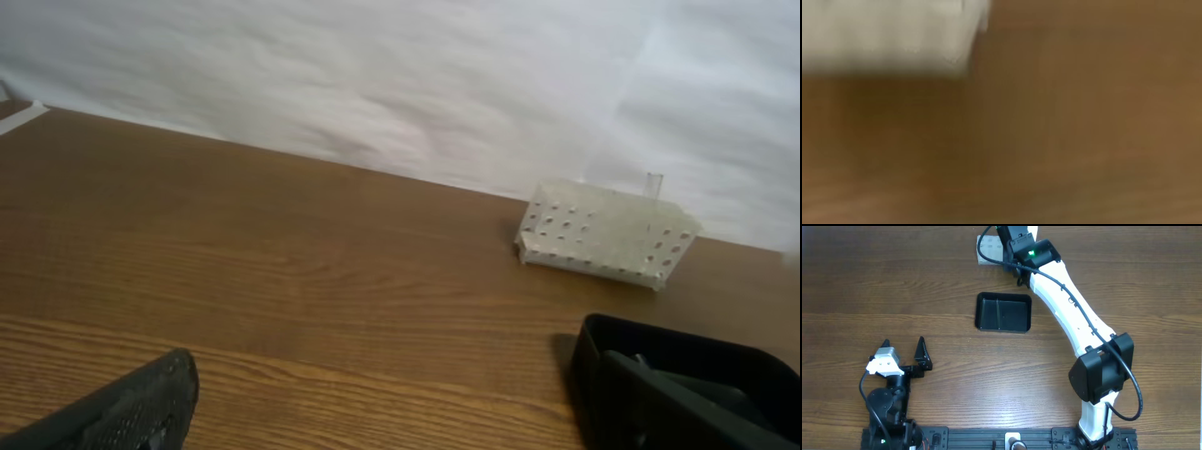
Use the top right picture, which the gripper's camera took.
**What's the distance from my viewpoint to the surface at <1134, 65> in centimetres? A rough figure will do. Spell it out.**
thirty-three centimetres

**Is the surface at <1168, 216> less than 70 centimetres out from the lens? True or false?**
true

**What depth does the camera see the surface at <805, 115> at in centimetres? A rough figure will do. Spell it out.**
twenty-nine centimetres

**From the surface at <970, 157>, how far is the surface at <1067, 108> in centimetres? A rough figure will do. Spell it out.**
seven centimetres

**What depth does the camera see the surface at <949, 191> at in centimetres? A rough figure will do. Spell it out.**
twenty-nine centimetres

**What depth would a depth sensor at the camera report for the surface at <970, 157> in centimetres? A rough figure will do. Spell it out.**
thirty centimetres

